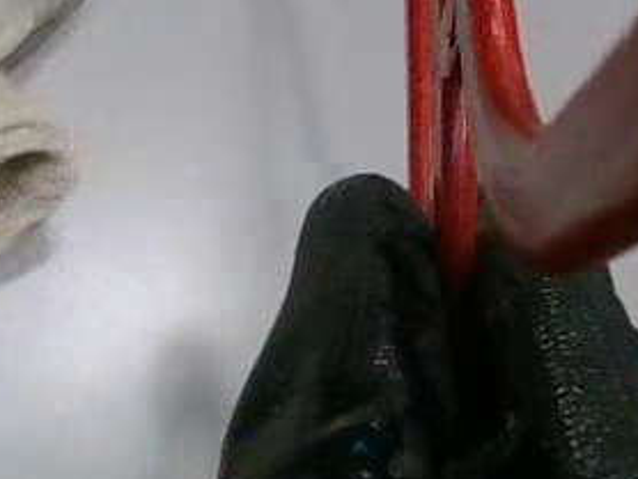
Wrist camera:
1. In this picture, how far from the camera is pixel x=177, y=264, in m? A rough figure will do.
The camera is 0.24 m from pixel x=177, y=264.
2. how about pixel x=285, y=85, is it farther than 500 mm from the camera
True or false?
False
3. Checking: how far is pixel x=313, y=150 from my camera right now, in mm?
It's roughly 285 mm from the lens.
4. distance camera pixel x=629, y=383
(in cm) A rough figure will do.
It's about 6 cm away.
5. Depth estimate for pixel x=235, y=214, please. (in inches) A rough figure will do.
It's about 10 in away.
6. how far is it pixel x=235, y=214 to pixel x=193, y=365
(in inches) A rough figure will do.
Around 2 in, point to point.
